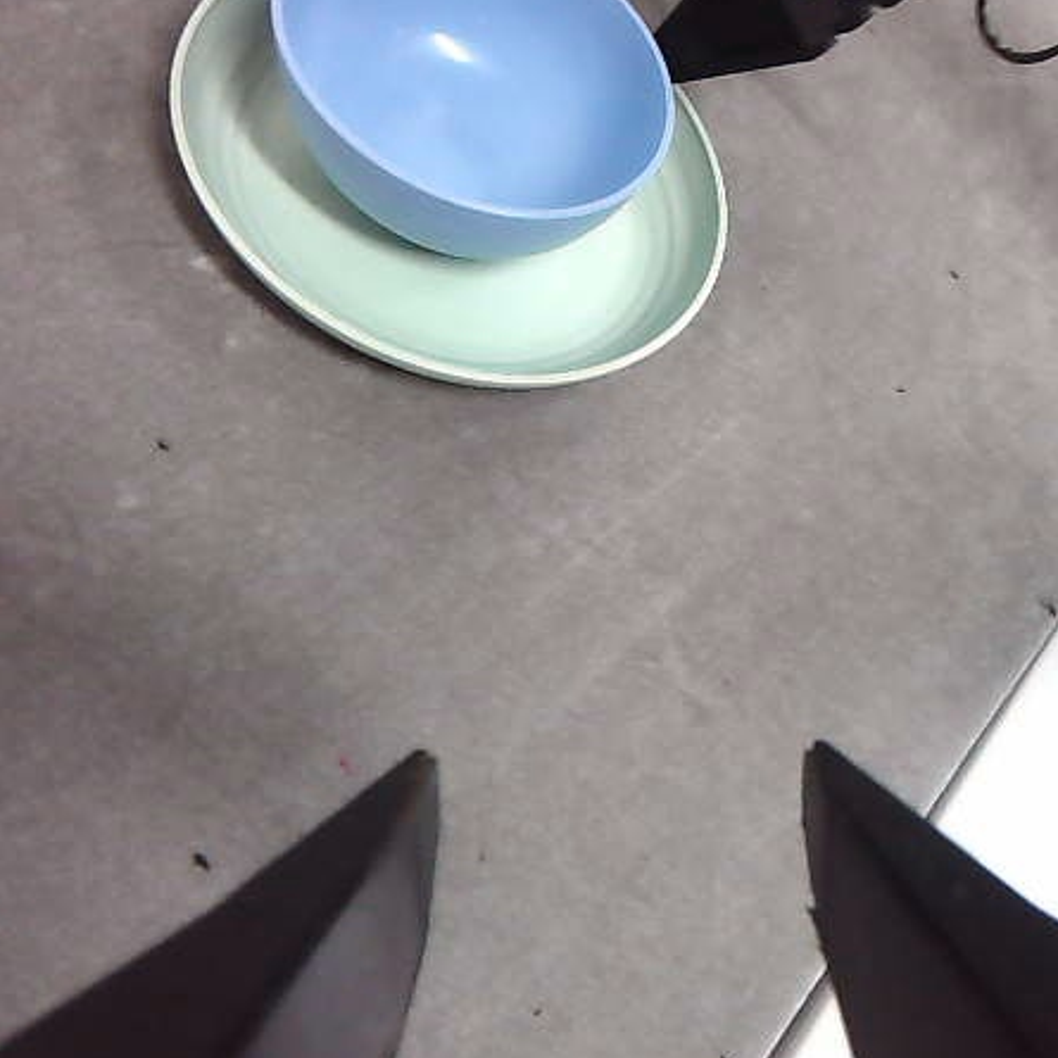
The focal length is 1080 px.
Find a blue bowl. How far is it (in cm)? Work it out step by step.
Location: (481, 101)
Edges: (293, 103), (671, 103)
Span in the image = 671 - 293 = 378 px
Actual span: about 13.4 cm
Distance from the camera = focal length * actual span / span in the image = 1080 * 13.4 / 378 = 38.3 cm
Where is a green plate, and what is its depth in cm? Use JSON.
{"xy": [571, 315], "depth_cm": 40.2}
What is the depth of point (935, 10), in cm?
58.2
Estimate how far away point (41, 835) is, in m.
0.27
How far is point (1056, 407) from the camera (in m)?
0.48
